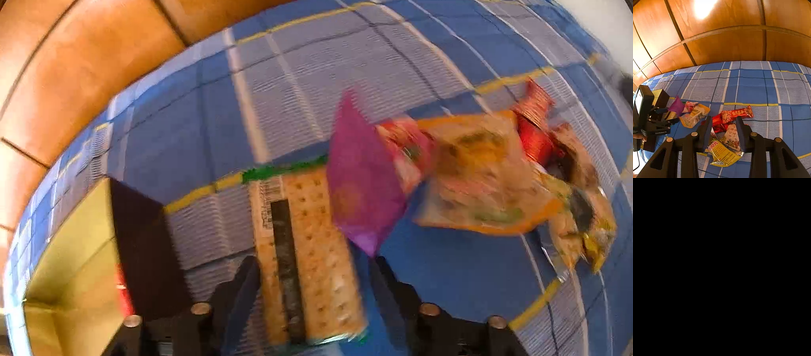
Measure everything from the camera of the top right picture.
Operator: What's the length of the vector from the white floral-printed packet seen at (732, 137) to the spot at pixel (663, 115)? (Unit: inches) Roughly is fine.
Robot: Looks like 11 in.
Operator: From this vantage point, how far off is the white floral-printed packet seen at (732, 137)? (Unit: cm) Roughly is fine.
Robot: Close to 16 cm.
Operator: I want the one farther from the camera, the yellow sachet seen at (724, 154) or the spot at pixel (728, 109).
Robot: The spot at pixel (728, 109) is deeper.
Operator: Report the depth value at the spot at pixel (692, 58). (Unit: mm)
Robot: It's about 449 mm away.
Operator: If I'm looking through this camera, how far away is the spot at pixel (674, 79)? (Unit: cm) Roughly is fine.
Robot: I'd say 42 cm.
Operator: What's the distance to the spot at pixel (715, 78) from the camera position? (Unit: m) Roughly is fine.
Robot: I'd say 0.33 m.
